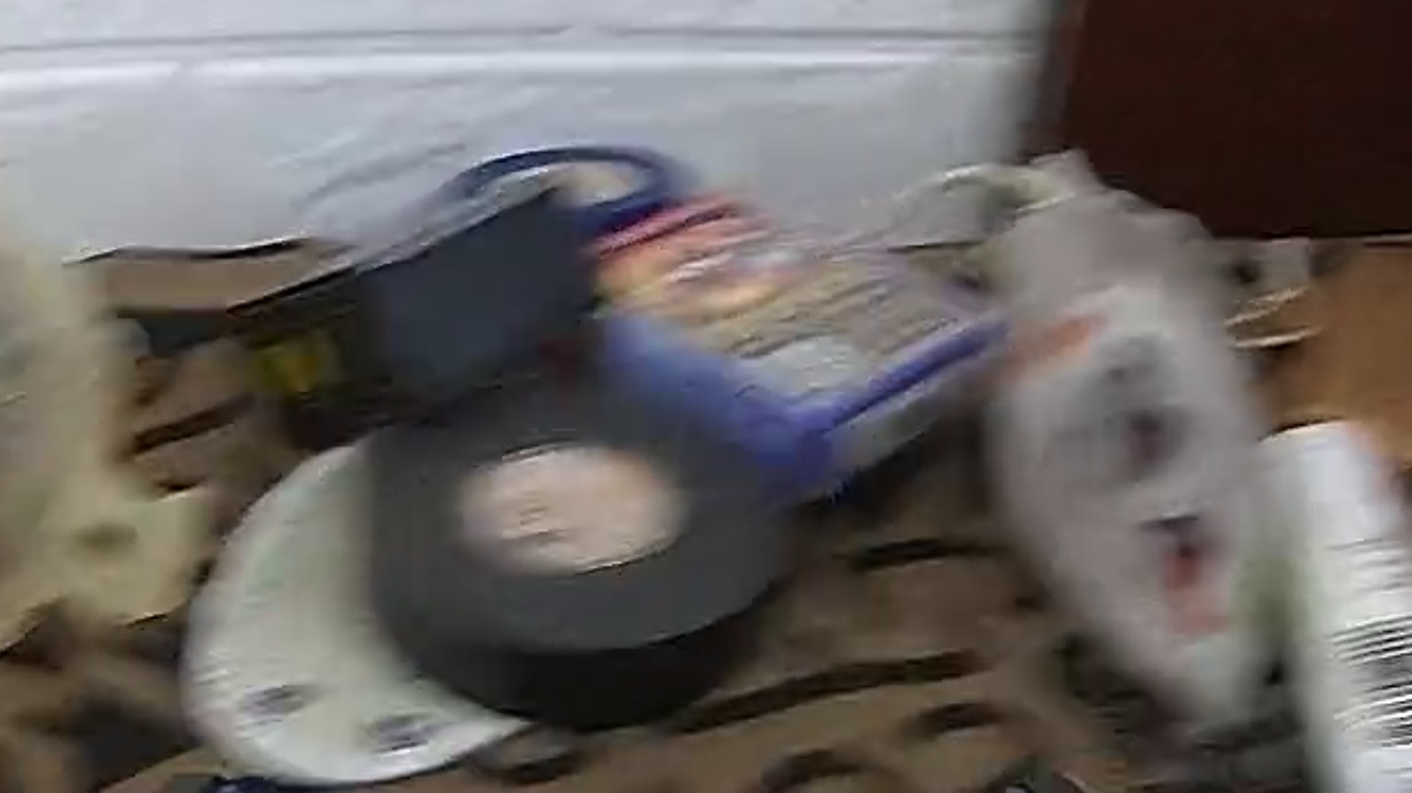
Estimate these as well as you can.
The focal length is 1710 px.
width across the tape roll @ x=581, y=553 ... 6.4 centimetres.
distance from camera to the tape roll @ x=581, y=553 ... 26.1 centimetres.
